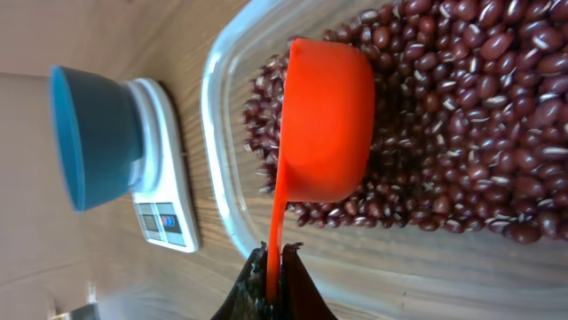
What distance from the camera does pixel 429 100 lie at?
0.374ft

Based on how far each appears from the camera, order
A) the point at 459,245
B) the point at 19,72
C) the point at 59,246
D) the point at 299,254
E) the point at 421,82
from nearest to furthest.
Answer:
the point at 421,82, the point at 459,245, the point at 299,254, the point at 19,72, the point at 59,246

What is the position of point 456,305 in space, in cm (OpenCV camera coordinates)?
(8.7, 7.3, 14.3)

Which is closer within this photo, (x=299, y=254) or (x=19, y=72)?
(x=299, y=254)

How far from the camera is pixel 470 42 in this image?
9.3 cm

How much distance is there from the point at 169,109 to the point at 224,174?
0.212m

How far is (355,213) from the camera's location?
0.142 m

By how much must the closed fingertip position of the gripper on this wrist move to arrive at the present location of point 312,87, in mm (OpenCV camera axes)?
(10, -58, 0)

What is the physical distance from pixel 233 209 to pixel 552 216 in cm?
12.4

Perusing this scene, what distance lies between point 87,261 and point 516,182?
1204 mm

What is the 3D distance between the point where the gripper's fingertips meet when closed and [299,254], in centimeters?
13.1

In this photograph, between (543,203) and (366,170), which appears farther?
(366,170)

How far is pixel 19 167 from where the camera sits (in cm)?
87.7

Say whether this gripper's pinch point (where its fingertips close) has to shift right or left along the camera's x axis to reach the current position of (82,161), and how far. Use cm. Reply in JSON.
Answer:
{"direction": "left", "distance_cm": 18.6}

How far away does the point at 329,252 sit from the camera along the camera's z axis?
0.198 meters

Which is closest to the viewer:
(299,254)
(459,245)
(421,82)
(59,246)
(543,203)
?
(543,203)

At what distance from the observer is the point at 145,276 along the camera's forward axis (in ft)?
1.691

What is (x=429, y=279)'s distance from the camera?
15.1cm

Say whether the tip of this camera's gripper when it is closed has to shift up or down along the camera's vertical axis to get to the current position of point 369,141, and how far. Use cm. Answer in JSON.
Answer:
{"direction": "up", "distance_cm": 4.1}

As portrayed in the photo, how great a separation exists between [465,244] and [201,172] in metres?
0.255

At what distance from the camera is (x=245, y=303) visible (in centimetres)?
6.0

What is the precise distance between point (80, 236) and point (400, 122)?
1.158m

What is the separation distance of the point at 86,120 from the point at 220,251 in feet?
0.602

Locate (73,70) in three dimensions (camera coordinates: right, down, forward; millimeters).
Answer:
(-216, -91, 296)

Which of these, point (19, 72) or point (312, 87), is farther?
point (19, 72)

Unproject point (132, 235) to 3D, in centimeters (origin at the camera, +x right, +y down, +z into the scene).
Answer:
(-28.1, 14.4, 54.1)

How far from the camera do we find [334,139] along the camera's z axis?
0.094 metres
